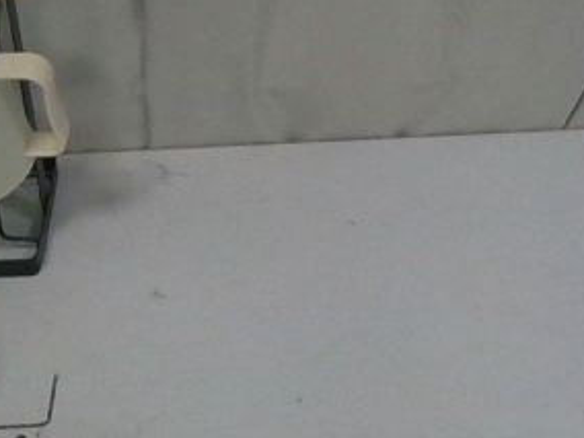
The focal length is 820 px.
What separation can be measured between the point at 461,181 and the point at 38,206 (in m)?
0.315

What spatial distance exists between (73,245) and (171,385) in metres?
0.147

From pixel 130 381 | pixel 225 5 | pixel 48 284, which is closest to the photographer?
pixel 130 381

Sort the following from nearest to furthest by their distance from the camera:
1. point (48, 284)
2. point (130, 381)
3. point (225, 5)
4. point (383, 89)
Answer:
1. point (130, 381)
2. point (48, 284)
3. point (225, 5)
4. point (383, 89)

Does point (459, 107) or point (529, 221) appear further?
point (459, 107)

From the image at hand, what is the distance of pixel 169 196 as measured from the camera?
0.603 meters

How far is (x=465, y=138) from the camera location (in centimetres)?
68.8

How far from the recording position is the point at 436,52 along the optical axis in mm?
620

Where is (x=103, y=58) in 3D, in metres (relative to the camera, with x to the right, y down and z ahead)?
(-0.134, -0.114, 0.568)

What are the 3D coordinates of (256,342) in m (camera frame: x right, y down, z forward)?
(-0.022, 0.071, 0.483)

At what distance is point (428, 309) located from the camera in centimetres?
51.5

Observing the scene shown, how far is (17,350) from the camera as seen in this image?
18.34 inches

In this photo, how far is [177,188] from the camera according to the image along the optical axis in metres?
0.611

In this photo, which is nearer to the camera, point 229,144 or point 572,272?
point 572,272

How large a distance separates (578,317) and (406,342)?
0.109m

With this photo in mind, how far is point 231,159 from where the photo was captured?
2.122ft

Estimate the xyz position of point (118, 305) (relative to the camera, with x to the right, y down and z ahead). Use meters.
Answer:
(-0.108, 0.053, 0.504)

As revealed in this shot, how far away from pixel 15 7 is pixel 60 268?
0.561ft

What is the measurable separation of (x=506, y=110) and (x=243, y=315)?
11.88 inches

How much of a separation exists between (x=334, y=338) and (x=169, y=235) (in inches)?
5.61

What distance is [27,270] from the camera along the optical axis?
1.710ft

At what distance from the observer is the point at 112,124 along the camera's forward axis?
61.4 centimetres

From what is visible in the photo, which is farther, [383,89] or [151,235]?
[383,89]
